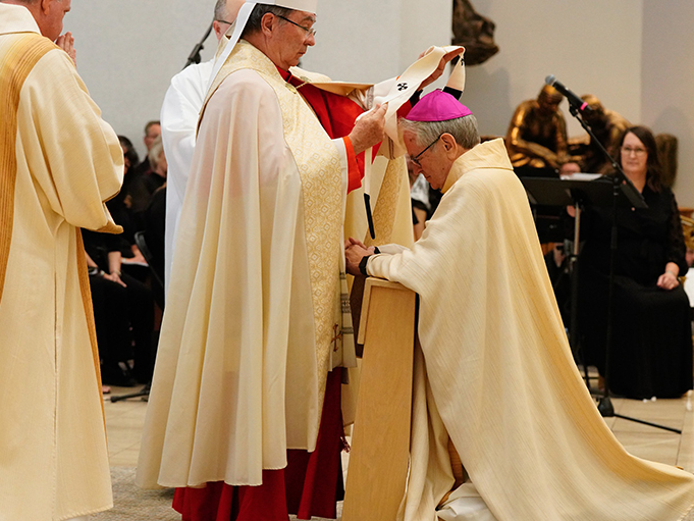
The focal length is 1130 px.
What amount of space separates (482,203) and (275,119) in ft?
2.48

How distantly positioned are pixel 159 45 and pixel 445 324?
5.87 meters

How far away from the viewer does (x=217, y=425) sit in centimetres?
371

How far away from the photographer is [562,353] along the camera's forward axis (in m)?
3.72

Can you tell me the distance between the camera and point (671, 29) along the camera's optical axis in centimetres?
1498

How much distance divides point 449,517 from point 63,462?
1287mm

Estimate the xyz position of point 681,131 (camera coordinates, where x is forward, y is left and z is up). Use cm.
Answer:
(1454, -434, 168)

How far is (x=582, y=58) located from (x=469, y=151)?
12.2 meters

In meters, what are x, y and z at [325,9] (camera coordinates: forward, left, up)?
(9.10, 0.17, 2.02)

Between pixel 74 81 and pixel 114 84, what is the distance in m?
6.06

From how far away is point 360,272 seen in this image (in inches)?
156

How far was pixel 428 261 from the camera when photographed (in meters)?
3.67

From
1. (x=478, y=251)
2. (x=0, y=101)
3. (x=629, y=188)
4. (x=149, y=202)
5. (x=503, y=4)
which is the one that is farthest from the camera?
(x=503, y=4)

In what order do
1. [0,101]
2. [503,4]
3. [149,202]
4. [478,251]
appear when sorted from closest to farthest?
1. [0,101]
2. [478,251]
3. [149,202]
4. [503,4]

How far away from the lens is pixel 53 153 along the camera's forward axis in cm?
297

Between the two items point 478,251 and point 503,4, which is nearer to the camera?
point 478,251

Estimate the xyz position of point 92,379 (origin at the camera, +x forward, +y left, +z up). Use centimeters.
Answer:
(314, 70, -33)

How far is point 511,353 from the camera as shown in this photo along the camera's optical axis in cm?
364

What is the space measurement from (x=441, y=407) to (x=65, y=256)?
1.32 m

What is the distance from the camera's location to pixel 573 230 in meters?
7.16

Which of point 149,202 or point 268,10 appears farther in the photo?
point 149,202

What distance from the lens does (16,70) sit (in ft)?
9.72

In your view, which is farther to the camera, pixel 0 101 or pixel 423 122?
pixel 423 122
